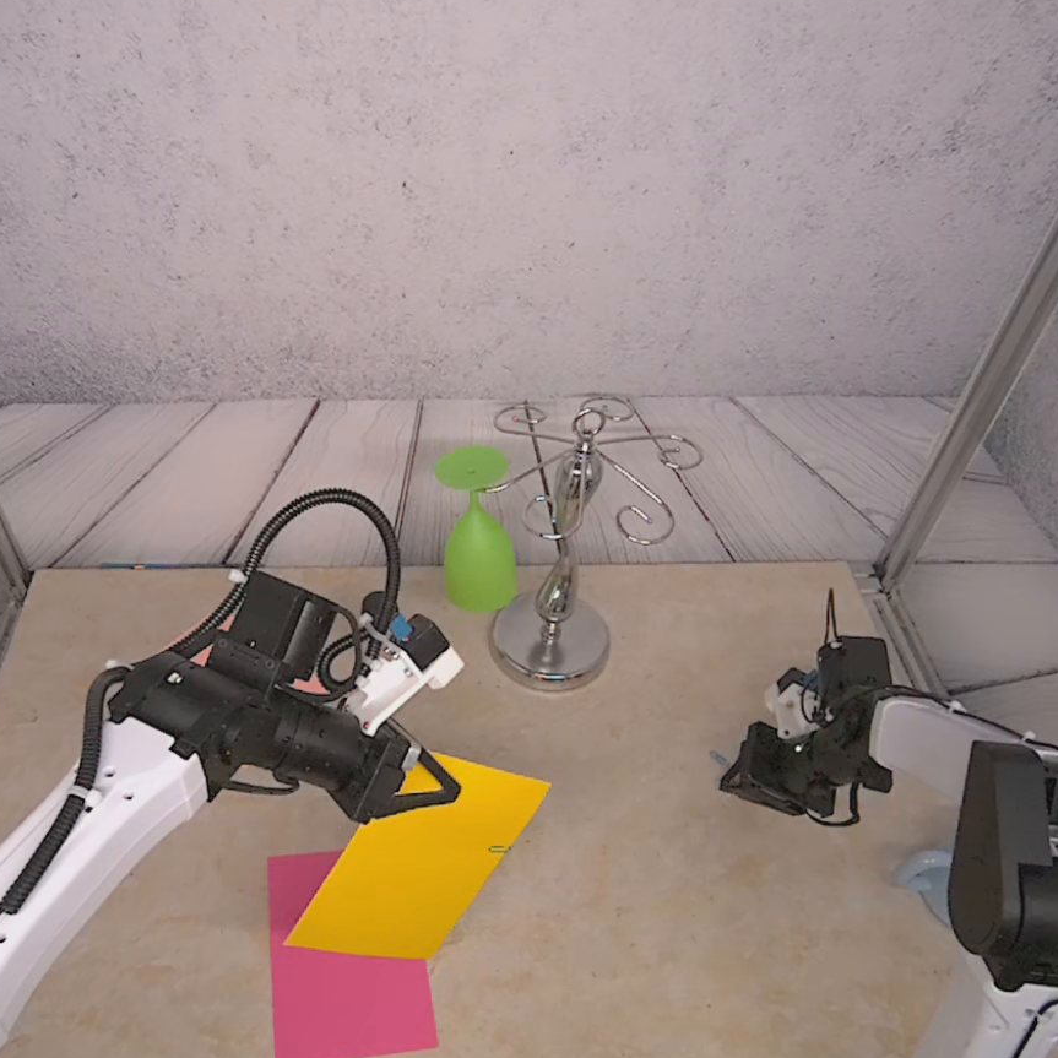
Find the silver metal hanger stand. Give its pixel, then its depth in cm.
(602, 435), 92.5 cm
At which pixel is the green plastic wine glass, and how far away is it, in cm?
(479, 576), 101.6 cm
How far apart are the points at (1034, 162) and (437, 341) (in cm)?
59.5
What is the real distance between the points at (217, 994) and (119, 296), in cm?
72.0
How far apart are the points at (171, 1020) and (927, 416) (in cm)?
106.5
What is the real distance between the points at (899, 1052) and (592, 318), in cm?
78.2
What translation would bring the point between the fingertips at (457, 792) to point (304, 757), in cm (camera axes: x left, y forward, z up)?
10.9, -8.6, 3.9
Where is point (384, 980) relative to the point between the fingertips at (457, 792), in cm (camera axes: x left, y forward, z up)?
6.1, 17.1, -20.8
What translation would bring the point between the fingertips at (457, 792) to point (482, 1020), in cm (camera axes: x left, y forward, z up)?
-3.1, 14.4, -23.6
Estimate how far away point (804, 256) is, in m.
0.95
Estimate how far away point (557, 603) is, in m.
1.08
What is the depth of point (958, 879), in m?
0.56
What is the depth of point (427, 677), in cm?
66.7
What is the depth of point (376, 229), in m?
0.93
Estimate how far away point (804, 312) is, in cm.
100.0
